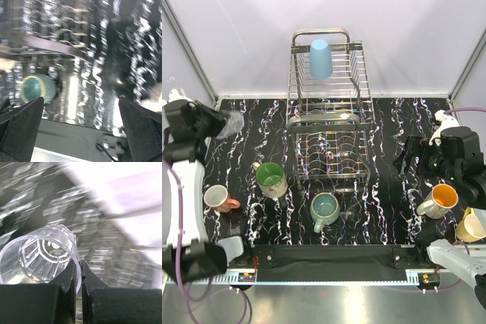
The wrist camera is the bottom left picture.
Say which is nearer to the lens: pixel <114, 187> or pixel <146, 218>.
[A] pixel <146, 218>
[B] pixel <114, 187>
B
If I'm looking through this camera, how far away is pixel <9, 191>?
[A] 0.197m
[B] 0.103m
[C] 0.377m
C
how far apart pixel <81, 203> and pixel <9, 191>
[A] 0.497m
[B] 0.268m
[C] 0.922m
B
